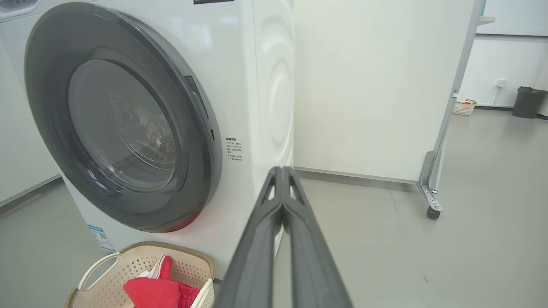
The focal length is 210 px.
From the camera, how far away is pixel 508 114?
97.60 inches

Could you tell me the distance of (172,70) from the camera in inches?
12.78

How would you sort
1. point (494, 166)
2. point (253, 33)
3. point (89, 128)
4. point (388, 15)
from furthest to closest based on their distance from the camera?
point (494, 166) > point (388, 15) > point (89, 128) > point (253, 33)

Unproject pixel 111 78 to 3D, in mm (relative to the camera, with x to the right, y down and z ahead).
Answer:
(-316, -180, 399)

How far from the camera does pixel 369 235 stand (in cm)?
78.2

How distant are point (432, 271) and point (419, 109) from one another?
1.989ft

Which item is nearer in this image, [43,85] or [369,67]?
[43,85]

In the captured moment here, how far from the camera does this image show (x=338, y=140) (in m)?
0.982

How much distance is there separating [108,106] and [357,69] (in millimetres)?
841

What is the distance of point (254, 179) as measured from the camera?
0.424m

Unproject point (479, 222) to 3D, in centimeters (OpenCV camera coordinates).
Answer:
(81.2, 20.4, 79.2)

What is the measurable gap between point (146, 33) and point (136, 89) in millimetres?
118

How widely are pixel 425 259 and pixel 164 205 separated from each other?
793mm

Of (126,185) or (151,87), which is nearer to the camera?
(151,87)

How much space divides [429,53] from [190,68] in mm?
856

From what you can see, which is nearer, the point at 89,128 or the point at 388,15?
the point at 89,128

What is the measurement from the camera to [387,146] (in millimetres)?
933

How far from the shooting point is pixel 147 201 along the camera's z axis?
488 millimetres

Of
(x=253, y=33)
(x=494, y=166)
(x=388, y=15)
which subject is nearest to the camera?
(x=253, y=33)

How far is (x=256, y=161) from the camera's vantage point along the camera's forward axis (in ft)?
1.366

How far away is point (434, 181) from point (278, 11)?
37.22 inches

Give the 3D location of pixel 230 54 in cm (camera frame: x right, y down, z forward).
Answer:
(-6.7, -17.9, 32.1)

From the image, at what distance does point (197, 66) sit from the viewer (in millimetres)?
342
